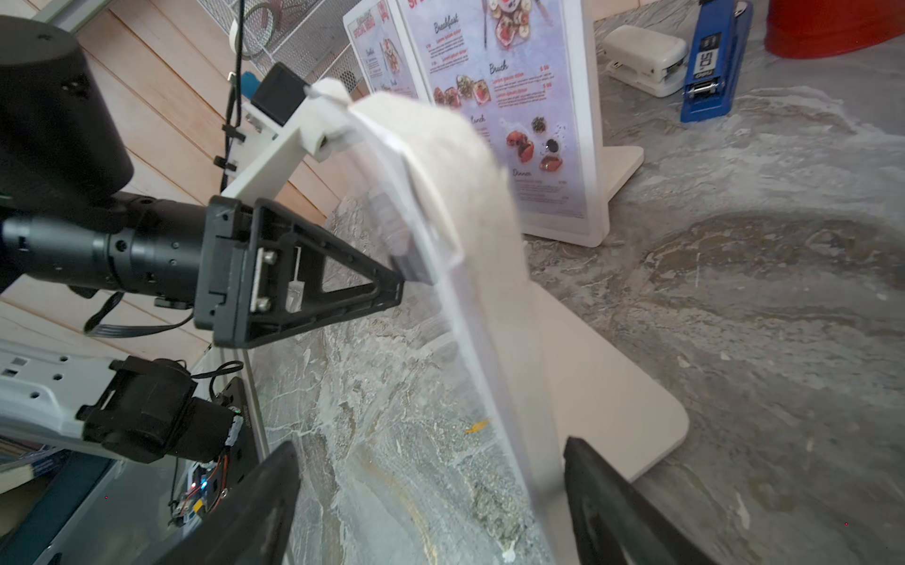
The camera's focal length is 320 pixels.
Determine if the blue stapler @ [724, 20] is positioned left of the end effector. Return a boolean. False
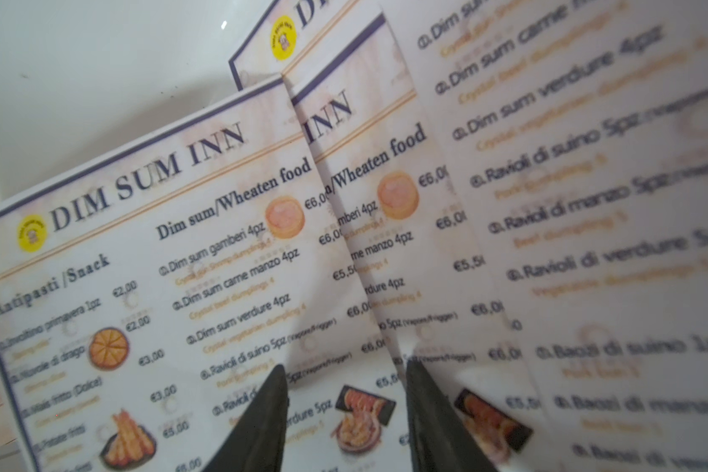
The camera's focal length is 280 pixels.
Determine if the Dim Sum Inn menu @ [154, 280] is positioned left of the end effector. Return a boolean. True
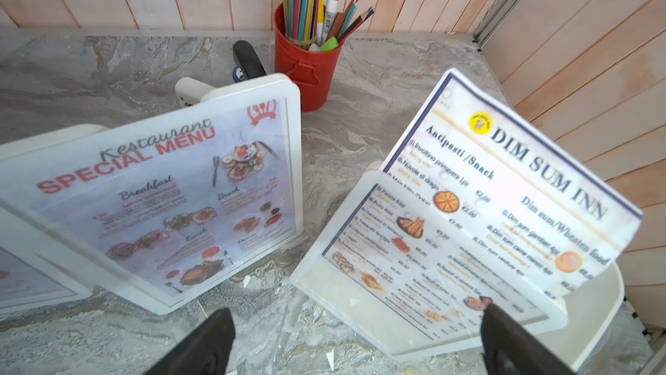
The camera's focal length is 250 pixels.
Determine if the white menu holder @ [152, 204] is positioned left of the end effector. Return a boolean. True
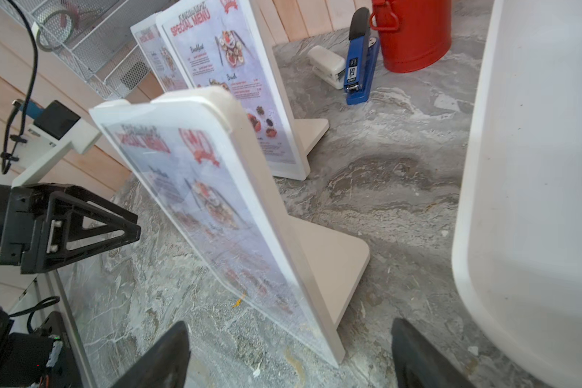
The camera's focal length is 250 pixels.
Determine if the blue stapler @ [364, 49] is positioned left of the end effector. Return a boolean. False
